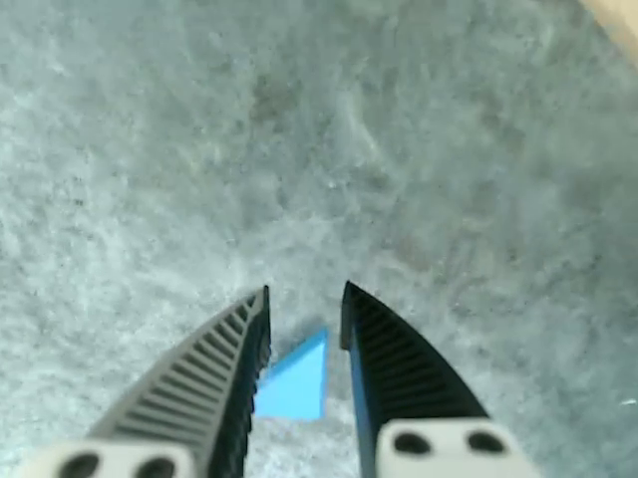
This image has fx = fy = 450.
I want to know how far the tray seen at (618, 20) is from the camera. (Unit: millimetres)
105 mm.
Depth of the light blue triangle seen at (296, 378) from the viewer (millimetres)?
148 mm.
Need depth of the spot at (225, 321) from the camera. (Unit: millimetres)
109 mm.
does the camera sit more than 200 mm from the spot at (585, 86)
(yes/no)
No.
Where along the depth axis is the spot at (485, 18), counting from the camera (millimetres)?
109 mm.
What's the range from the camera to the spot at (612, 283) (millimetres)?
139 mm.
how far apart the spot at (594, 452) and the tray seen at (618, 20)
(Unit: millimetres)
155 mm.
